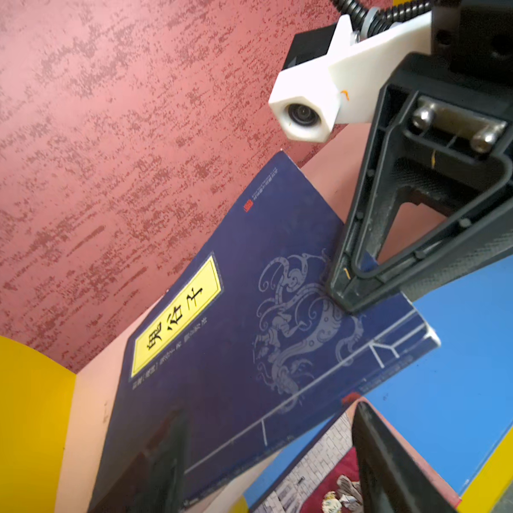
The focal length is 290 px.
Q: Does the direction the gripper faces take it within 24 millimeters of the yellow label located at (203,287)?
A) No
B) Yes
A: A
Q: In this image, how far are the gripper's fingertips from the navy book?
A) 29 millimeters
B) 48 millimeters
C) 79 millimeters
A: B
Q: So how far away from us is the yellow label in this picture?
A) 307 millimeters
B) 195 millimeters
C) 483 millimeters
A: B
